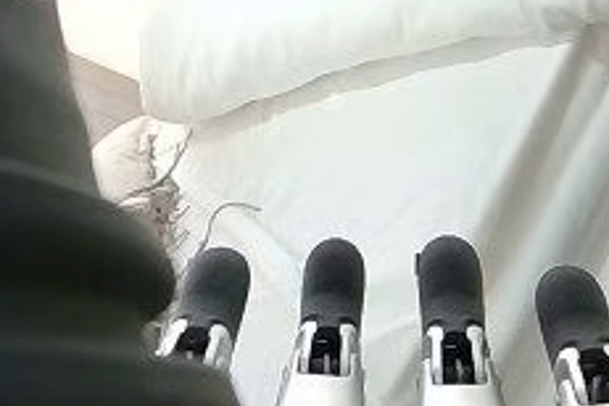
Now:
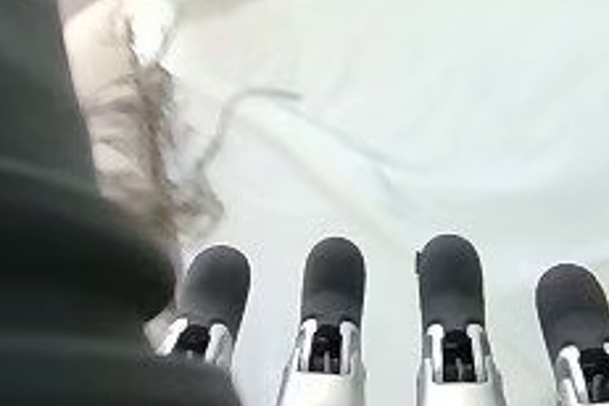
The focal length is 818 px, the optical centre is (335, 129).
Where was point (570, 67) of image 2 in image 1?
[410, 200]
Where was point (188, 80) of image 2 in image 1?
[189, 193]
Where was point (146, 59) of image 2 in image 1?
[161, 172]
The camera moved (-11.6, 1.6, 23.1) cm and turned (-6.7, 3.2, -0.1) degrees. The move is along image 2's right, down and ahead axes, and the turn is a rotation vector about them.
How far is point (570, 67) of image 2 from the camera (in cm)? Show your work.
Match in image 1: (410, 200)
Lens distortion: small
With the camera's turn undone = (410, 200) rotated by (6.7, -3.2, 0.1) degrees = (364, 104)
Parallax in x = 364 - 570 = -206 px
Pixels from centre = 364 - 335 = 29 px
Depth = (focal length × move right - pixels from centre × move ahead) / parallax = (818 × (-11.6) - 29 × 23.1) / (-206) = (-9488.8 - 669.9) / (-206) = -10158.7 / (-206) = 49.3 cm
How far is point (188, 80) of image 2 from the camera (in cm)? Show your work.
Match in image 1: (189, 193)
Lens distortion: small
With the camera's turn undone = (189, 193) rotated by (6.7, -3.2, 0.1) degrees = (142, 97)
Parallax in x = 142 - 188 = -46 px
Pixels from centre = 142 - 335 = -193 px
Depth = (focal length × move right - pixels from centre × move ahead) / parallax = (818 × (-11.6) - (-193) × 23.1) / (-46) = (-9488.8 - (-4458.3)) / (-46) = -5030.5 / (-46) = 109.4 cm
